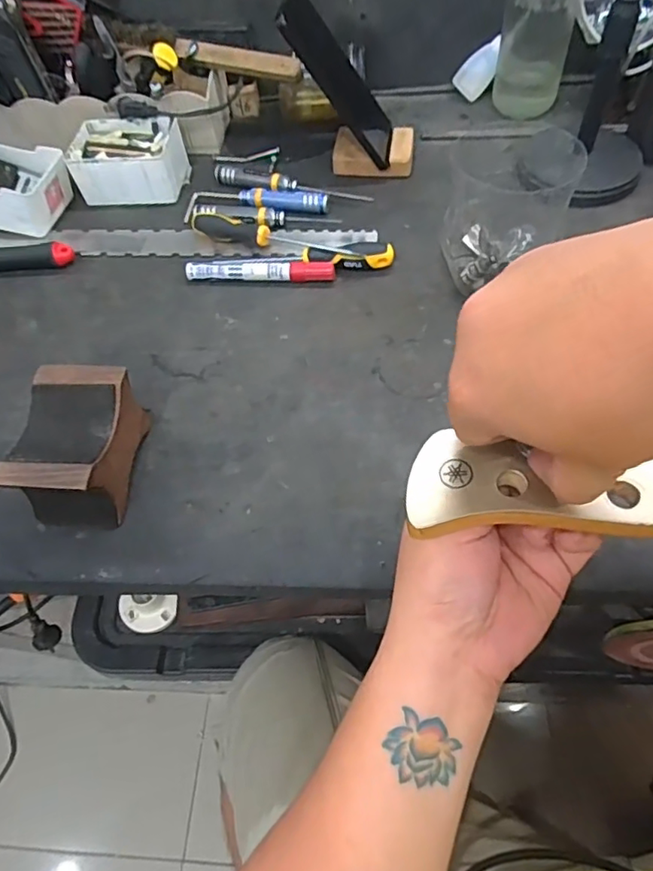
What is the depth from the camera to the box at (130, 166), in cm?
57.6
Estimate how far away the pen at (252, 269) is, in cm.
49.9
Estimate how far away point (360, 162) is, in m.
0.56
